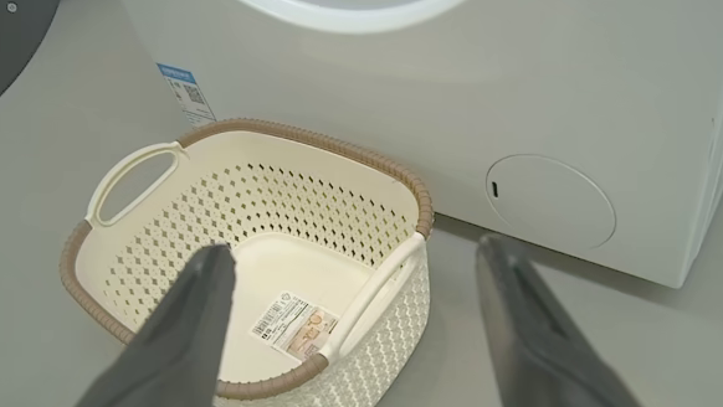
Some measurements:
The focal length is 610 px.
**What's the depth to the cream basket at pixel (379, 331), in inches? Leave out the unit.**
18

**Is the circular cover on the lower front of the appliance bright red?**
No, it is white.

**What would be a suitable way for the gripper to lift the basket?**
Grasp it firmly by a handle.

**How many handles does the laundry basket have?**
The basket has two handles.

